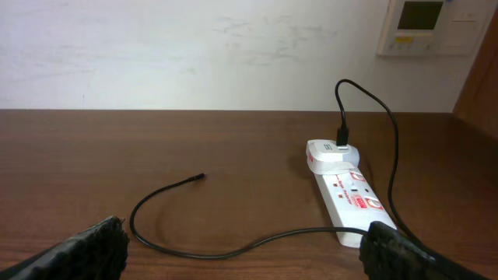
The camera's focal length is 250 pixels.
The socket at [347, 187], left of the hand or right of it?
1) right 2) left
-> 1) right
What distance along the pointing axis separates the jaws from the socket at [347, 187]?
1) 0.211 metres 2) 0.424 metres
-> 1) 0.211 metres
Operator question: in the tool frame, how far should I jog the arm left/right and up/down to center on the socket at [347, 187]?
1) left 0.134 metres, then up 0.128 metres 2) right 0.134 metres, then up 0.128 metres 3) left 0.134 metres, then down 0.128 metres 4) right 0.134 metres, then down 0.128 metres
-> 4) right 0.134 metres, then down 0.128 metres
